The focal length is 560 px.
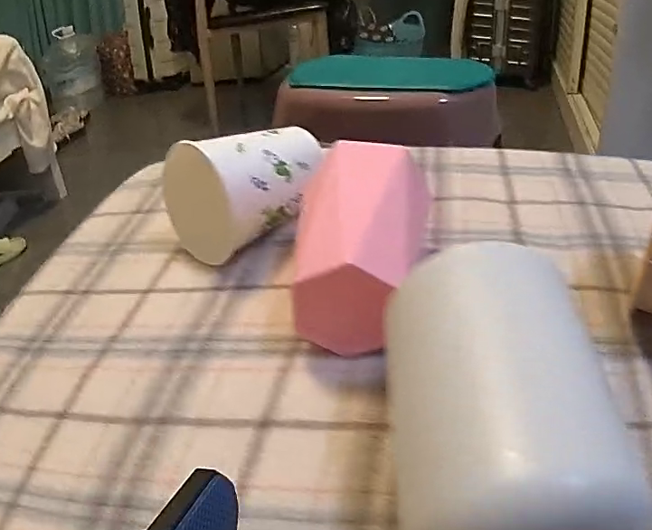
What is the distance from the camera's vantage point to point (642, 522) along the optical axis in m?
0.106

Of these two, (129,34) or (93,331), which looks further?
(129,34)

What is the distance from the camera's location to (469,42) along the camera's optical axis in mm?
2165

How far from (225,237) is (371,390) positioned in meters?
0.122

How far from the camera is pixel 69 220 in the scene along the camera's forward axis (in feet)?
5.284

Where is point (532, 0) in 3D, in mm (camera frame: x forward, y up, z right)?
(1964, 1094, 765)

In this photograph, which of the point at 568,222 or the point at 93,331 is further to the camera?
the point at 568,222

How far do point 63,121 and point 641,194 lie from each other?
2.470 metres

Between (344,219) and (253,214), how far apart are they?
3.08 inches

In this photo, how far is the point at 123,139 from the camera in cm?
215.3

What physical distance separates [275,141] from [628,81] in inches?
41.17

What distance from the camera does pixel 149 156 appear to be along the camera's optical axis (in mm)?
1944

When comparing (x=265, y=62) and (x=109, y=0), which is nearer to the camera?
(x=265, y=62)

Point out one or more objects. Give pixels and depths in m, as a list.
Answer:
- teal seat [391, 73]: 0.793 m
- white printed cup [234, 197]: 0.285 m
- pink faceted cup [356, 256]: 0.216 m
- checked tablecloth [121, 405]: 0.235 m
- plain white cup [507, 423]: 0.121 m

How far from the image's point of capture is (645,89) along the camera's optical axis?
3.414 feet

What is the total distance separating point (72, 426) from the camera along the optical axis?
0.227 m

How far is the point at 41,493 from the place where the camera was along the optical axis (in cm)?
19.8

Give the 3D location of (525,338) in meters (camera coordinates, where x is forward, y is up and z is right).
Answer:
(0.143, -0.020, 0.054)
